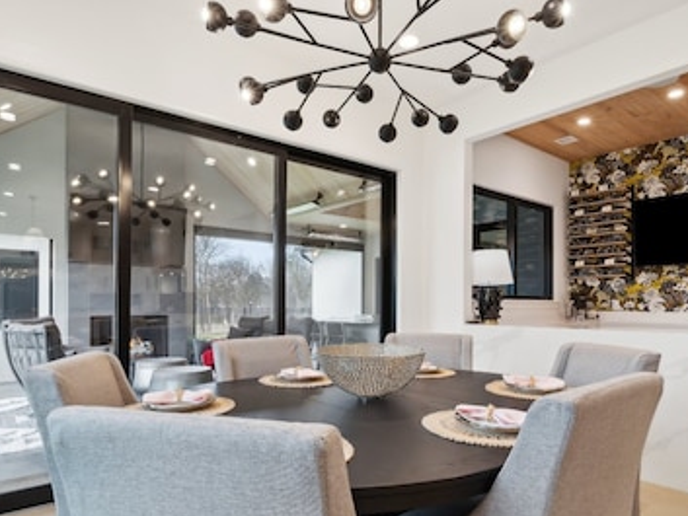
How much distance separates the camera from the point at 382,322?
13.7ft

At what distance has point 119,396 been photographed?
5.28 feet

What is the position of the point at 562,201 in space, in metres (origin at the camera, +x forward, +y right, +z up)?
(5.08, 2.25, 0.57)

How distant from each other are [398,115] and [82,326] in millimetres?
2957

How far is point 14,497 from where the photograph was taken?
7.62ft

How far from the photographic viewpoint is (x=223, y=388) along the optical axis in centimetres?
186

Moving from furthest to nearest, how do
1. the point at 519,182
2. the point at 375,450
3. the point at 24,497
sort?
the point at 519,182 > the point at 24,497 > the point at 375,450

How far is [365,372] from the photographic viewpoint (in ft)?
5.08

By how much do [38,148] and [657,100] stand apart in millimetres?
4071

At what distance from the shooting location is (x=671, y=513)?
7.83 ft

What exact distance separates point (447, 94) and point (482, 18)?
1.02m

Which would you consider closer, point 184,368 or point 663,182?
point 184,368

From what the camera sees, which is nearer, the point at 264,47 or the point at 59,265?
the point at 59,265

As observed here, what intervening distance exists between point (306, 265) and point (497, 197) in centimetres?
200

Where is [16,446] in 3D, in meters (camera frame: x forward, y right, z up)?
(2.57, -1.76, -1.02)

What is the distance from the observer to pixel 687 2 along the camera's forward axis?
2826 millimetres

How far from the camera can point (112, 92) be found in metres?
2.73

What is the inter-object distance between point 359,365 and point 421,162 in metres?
3.14

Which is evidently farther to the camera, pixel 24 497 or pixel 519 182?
pixel 519 182

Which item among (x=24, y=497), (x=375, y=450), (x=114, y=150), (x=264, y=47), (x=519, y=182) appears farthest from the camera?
(x=519, y=182)

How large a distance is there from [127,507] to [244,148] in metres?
2.96

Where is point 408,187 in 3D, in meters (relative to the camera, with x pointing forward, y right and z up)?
(4.26, 0.56, 0.59)

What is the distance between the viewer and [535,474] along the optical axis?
91 cm
